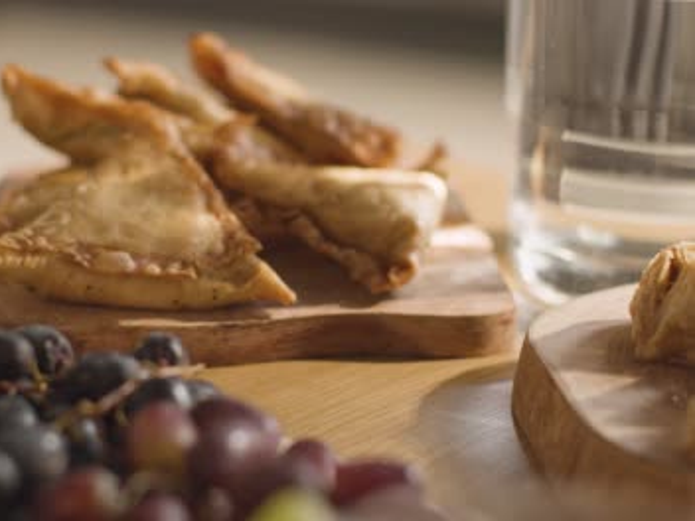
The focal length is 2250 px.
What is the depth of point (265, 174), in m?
0.86
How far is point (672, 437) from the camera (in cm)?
67.7
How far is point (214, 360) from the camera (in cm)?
80.9
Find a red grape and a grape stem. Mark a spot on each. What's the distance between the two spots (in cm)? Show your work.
Red grape: pixel (370, 480), depth ≈ 61.7 cm
Grape stem: pixel (121, 395), depth ≈ 65.1 cm
Gap across the image ≈ 7.3 cm
Depth gap = 65.1 - 61.7 = 3.4 cm
Straight-line distance = √(gap across the image² + depth gap²) = √(7.3² + 3.4²) = 8.1 cm
